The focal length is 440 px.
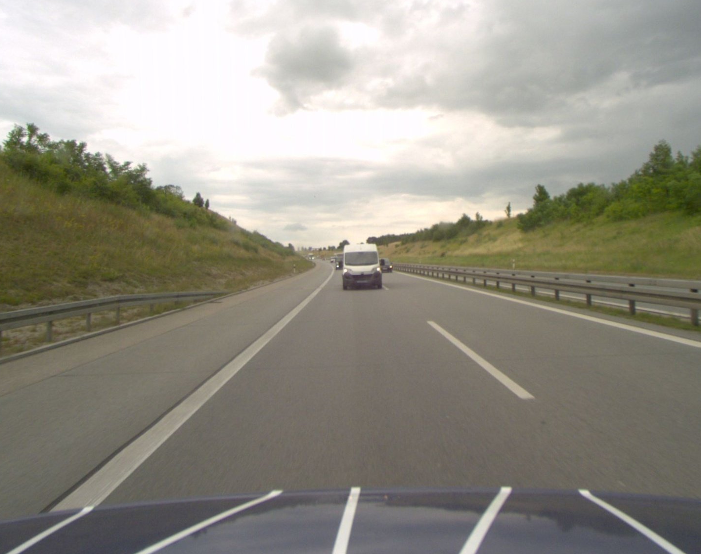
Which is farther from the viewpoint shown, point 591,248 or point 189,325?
point 591,248

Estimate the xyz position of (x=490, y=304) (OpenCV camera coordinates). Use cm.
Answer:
(467, 91, 1482)

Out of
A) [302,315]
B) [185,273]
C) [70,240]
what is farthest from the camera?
[185,273]

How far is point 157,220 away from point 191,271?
39.4ft

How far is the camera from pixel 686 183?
40.5m

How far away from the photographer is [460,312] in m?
12.8

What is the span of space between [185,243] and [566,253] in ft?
131

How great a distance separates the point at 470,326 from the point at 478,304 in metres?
4.70

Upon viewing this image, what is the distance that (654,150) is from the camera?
5621 cm

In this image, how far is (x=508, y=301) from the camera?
50.9ft

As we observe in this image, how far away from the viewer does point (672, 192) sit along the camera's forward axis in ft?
154

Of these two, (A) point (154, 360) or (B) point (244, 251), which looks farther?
(B) point (244, 251)

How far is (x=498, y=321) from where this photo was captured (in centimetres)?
1093

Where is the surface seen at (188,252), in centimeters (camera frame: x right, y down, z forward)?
(-1055, -160, 2911)

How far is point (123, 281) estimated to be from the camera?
1835cm

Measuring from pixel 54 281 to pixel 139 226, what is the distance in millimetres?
15334

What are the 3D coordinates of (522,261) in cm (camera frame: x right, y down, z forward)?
(2230, -206, 5719)

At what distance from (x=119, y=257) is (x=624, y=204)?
183ft

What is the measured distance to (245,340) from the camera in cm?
982

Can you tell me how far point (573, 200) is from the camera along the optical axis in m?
70.3

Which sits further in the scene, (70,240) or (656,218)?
(656,218)

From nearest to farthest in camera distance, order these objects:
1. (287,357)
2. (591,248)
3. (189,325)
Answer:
(287,357) < (189,325) < (591,248)

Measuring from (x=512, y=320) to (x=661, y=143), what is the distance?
60.0 meters
